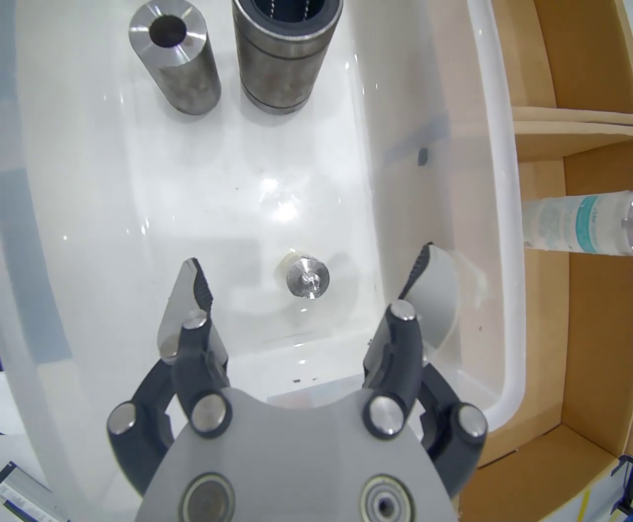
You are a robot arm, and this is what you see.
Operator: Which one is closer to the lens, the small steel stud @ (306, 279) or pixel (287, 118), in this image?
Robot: the small steel stud @ (306, 279)
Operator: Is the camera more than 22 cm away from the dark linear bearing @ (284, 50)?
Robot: no
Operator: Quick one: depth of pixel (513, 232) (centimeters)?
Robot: ~9.4 cm
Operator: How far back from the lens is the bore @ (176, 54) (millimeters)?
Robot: ~112 mm
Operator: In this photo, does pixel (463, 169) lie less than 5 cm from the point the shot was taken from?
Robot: no
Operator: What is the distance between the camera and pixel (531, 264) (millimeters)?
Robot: ~217 mm
